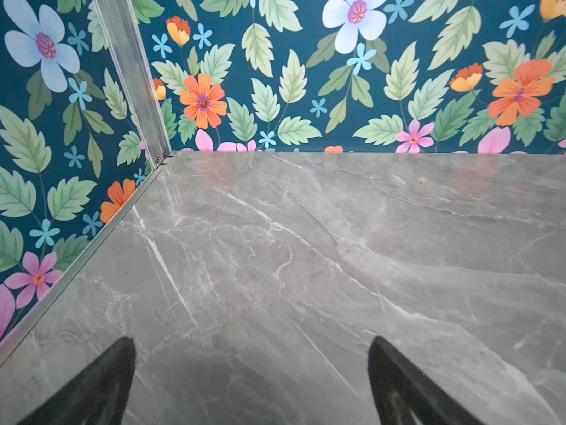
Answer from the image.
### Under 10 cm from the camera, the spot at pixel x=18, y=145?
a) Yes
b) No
b

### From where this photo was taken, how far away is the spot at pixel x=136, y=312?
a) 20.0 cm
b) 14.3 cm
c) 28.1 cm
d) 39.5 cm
a

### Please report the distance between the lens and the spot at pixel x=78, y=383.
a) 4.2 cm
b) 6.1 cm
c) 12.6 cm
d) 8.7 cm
b

